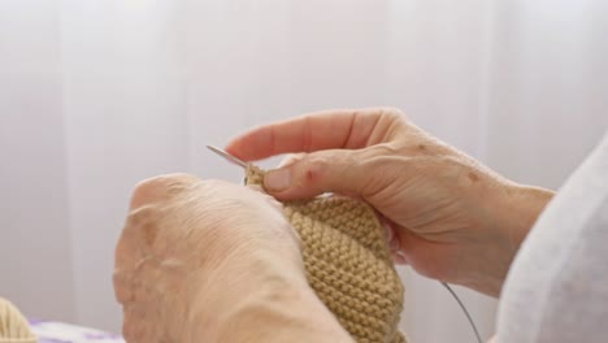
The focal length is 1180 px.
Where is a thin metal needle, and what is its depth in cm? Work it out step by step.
Location: (228, 156)
Endpoints: (207, 146), (246, 166)
Apparent size = √((246 - 207)² + (166 - 146)²) = 44 px
Real size ≈ 2.4 cm
Depth = focal length · real size / apparent size = 1180 · 2.4 / 44 = 64.4 cm
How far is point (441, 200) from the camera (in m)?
0.656
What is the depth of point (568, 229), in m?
0.419
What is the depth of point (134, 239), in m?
0.562
